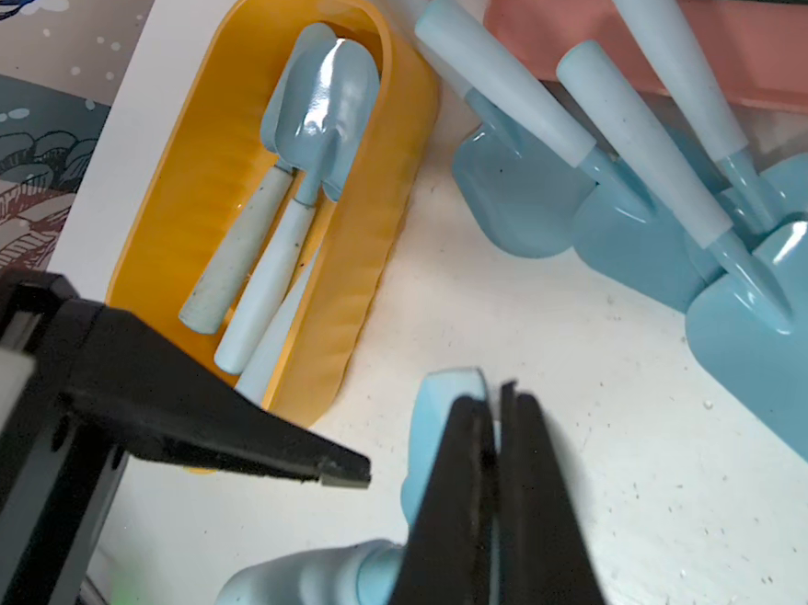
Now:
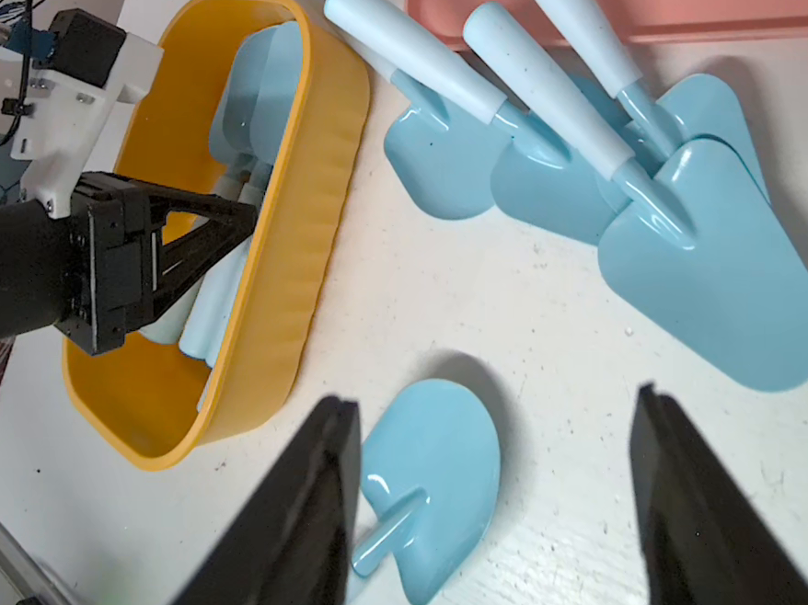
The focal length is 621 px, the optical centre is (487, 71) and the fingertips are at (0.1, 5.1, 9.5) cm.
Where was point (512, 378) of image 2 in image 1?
[574, 429]
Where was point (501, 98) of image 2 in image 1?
[590, 142]
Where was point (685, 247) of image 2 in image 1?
[780, 330]
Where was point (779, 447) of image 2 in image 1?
out of view
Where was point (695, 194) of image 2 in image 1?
[795, 277]
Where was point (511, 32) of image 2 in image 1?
[609, 76]
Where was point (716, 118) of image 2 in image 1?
out of view
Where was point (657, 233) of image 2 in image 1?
[751, 310]
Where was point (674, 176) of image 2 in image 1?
[777, 256]
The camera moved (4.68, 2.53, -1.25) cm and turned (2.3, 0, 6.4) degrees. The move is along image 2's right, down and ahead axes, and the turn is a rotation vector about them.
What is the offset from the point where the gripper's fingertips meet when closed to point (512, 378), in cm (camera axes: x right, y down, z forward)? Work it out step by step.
In image 1: (574, 429)
Lens distortion: small
Without the rotation = (574, 429) rotated by (-2.3, 0, -6.4) degrees = (618, 451)
Disparity in x = 618 - 512 = 106 px
Pixels from centre = 618 - 487 = 131 px
Depth = (focal length * move right - pixels from centre * move ahead) / disparity = (621 * 4.68 - 131 * (-1.25)) / 106 = (2906.28 - (-163.75)) / 106 = 3070.03 / 106 = 29.0 cm
Right of the camera: about 1.1 cm
Down from the camera: about 13.4 cm
From the fingertips = (right, down, depth) - fingertips = (1.1, 13.4, 29.0) - (0.1, 5.1, 9.5) = (1.0, 8.3, 19.5) cm
Between the fingers? no
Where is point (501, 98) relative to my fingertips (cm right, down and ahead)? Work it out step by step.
In image 1: (590, 142)
Lens distortion: small
Without the rotation = (590, 142) rotated by (-2.3, 0, -6.4) degrees = (599, 155)
Disparity in x = 599 - 501 = 98 px
Pixels from centre = 599 - 487 = 112 px
Depth = (focal length * move right - pixels from centre * move ahead) / disparity = (621 * 4.68 - 112 * (-1.25)) / 98 = (2906.28 - (-140)) / 98 = 3046.28 / 98 = 31.1 cm
Right of the camera = (x - centre x) * depth / focal length = (501 - 487) * 31.1 / 621 = 0.7 cm
Down from the camera = (y - centre y) * depth / focal length = (98 - 71) * 31.1 / 621 = 1.4 cm
From the fingertips = (right, down, depth) - fingertips = (0.7, 1.4, 31.1) - (0.1, 5.1, 9.5) = (0.6, -3.7, 21.6) cm
Between the fingers? no
